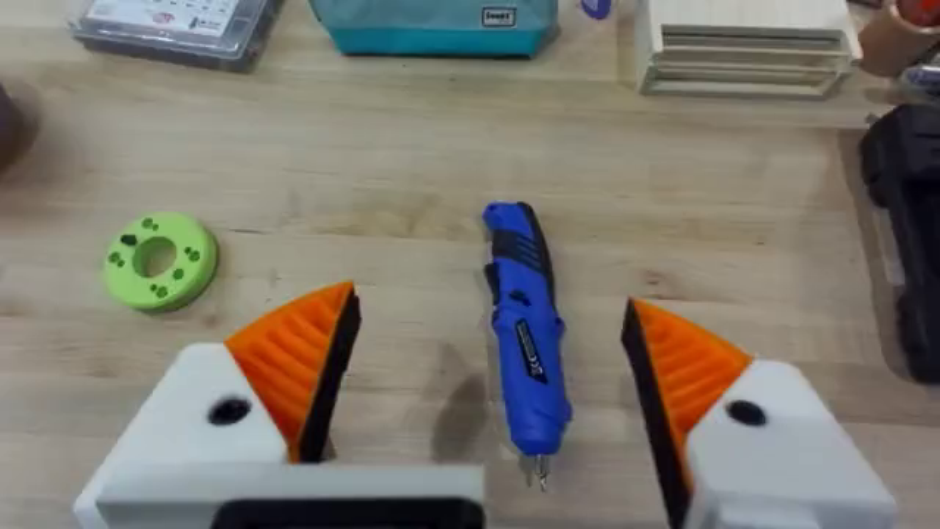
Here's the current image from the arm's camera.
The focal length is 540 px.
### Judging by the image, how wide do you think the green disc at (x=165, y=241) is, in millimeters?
94

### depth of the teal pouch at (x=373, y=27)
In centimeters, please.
54

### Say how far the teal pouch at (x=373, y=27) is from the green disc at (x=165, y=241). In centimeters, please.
28

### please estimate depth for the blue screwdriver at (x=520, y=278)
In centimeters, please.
43

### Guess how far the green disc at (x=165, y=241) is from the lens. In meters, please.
0.47

